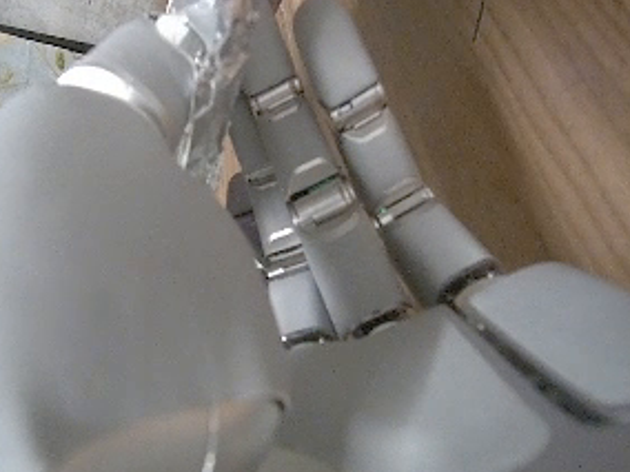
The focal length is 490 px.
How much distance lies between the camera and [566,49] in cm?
21.7

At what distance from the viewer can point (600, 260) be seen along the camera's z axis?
0.197m

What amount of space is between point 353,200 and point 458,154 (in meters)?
0.157

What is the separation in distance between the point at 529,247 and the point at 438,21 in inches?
4.98

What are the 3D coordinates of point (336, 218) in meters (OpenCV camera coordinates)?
(0.004, -0.004, 0.111)

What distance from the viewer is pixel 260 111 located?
0.121 metres

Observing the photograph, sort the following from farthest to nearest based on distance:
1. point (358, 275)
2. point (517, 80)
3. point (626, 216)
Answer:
point (517, 80) > point (626, 216) > point (358, 275)

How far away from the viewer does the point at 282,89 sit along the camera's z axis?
0.121 meters

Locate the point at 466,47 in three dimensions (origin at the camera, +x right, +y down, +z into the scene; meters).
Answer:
(0.073, -0.087, 0.259)

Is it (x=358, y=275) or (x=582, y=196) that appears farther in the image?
(x=582, y=196)

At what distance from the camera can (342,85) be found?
0.125 m

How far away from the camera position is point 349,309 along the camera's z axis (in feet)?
0.347

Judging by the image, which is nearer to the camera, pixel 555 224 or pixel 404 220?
pixel 404 220

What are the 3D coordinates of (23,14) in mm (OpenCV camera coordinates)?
(-502, -352, 775)

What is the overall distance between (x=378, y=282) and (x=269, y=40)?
0.205 feet

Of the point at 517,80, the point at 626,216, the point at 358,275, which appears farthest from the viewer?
the point at 517,80

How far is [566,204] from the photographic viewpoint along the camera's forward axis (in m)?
0.209

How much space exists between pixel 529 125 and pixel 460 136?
0.035m

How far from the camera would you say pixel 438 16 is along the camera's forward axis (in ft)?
0.909

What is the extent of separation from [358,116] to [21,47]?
0.734m

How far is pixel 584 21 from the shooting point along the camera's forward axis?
21.4cm

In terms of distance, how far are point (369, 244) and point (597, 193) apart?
13.0 cm
